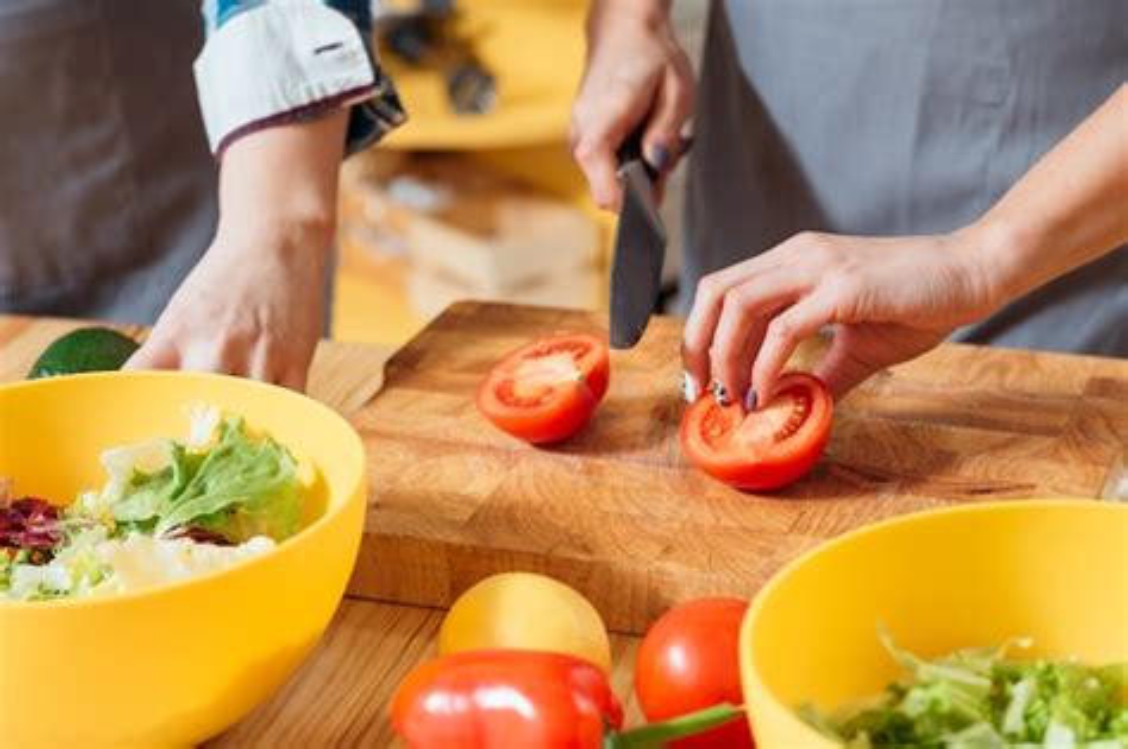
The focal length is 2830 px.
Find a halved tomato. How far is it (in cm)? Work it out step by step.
Position in the image: (760, 436)
Edge pixels: (686, 455), (831, 414)
Span in pixels = √((831 - 686)² + (455 - 414)²) = 151 px
True span ≈ 8.0 cm
Distance = focal length · true span / span in pixels = 2830 · 8.0 / 151 = 149.9 cm
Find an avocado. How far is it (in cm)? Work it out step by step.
Position in the image: (84, 353)
Edge pixels: (32, 367), (134, 341)
Span in pixels = √((134 - 32)² + (367 - 341)²) = 105 px
True span ≈ 5.9 cm
Distance = focal length · true span / span in pixels = 2830 · 5.9 / 105 = 159.0 cm
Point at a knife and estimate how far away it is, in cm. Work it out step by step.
Position in the image: (636, 248)
Edge pixels: (629, 348), (641, 131)
Span in pixels = √((641 - 629)² + (348 - 131)²) = 217 px
True span ≈ 12.3 cm
Distance = focal length · true span / span in pixels = 2830 · 12.3 / 217 = 160.4 cm
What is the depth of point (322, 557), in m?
1.25
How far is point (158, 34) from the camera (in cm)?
190.7
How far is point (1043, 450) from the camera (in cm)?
155.0
